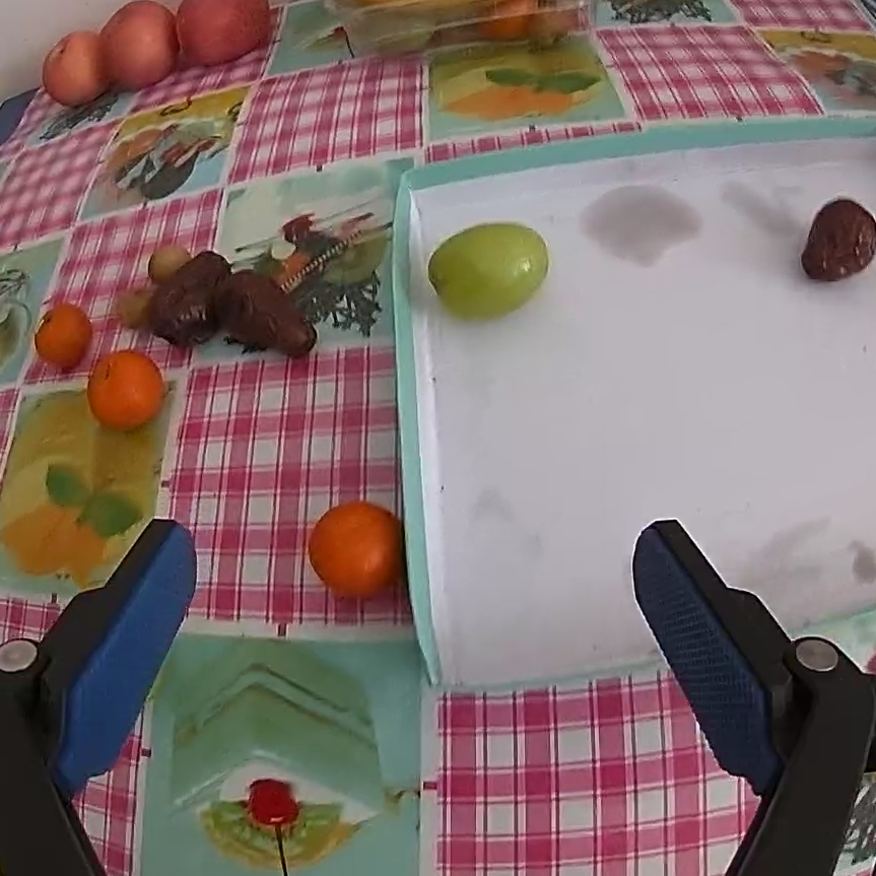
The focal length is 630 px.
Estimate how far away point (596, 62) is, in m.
0.350
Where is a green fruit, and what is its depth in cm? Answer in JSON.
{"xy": [489, 269], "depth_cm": 24.5}
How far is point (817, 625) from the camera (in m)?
0.178
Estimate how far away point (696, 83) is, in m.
0.320
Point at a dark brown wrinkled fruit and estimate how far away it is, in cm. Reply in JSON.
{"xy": [845, 237], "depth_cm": 22.3}
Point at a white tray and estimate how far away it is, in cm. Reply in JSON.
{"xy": [816, 429], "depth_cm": 21.3}
